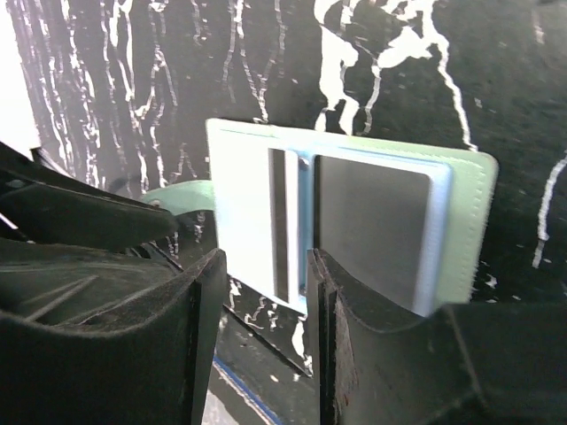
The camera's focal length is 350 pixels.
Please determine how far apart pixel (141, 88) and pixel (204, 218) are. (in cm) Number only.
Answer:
11.4
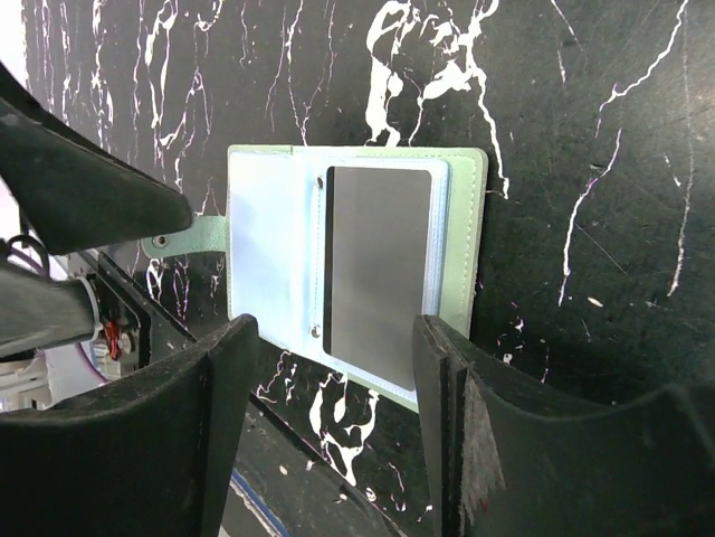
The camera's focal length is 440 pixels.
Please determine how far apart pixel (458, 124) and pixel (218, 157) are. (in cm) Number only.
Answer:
16.2
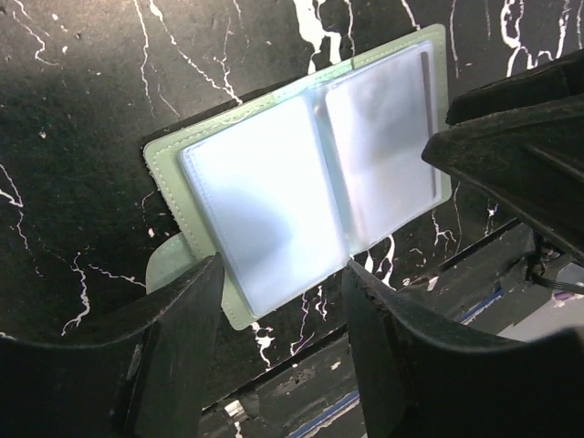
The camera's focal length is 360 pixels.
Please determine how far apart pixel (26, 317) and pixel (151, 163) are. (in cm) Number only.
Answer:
7.8
